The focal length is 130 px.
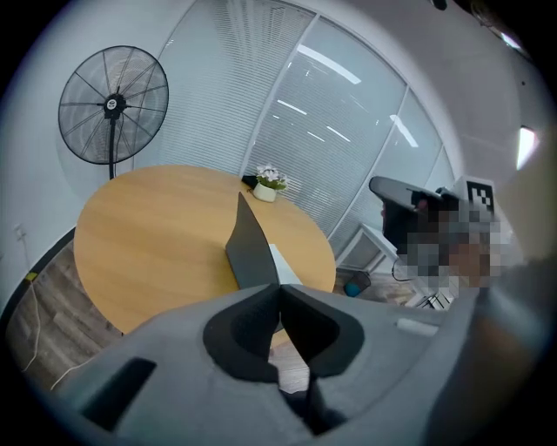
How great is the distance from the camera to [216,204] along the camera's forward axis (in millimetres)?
471

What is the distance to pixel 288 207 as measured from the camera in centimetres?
78.6

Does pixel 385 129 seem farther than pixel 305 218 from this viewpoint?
Yes

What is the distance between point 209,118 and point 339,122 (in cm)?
101.4

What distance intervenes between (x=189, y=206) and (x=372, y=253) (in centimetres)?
230.6

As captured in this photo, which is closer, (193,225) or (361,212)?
(193,225)

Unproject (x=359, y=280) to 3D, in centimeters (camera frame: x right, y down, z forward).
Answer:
(96.5, 73.0, 134.6)

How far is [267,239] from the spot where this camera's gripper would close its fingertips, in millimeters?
317

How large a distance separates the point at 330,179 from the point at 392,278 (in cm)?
268.8

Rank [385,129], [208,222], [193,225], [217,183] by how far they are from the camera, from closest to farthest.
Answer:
1. [193,225]
2. [208,222]
3. [217,183]
4. [385,129]

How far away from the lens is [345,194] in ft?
3.97

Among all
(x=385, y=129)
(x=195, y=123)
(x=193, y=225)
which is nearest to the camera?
(x=193, y=225)

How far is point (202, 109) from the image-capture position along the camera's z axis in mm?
706

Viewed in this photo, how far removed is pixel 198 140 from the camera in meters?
0.82

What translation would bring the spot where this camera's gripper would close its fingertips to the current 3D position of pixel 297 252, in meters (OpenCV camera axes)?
(0.055, 0.055, 0.324)

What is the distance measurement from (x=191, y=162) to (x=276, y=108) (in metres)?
0.77

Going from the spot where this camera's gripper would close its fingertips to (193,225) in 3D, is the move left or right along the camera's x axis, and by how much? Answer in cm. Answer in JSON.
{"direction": "left", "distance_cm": 24.3}

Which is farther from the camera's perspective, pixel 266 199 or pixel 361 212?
pixel 361 212

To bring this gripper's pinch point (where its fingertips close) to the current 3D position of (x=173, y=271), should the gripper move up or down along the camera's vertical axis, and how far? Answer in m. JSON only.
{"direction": "down", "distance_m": 0.044}

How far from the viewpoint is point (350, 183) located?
3.784 feet

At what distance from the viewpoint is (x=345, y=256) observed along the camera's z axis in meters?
1.59

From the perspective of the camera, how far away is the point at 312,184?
1.12 metres

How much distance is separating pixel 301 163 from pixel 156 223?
102.3 cm

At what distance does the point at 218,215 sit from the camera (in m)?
0.42

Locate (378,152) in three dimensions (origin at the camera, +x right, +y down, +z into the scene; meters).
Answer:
(0.969, -0.664, 1.009)

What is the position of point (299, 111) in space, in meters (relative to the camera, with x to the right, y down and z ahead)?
(0.159, -0.815, 0.806)

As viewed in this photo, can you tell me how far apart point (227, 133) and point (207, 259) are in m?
0.95
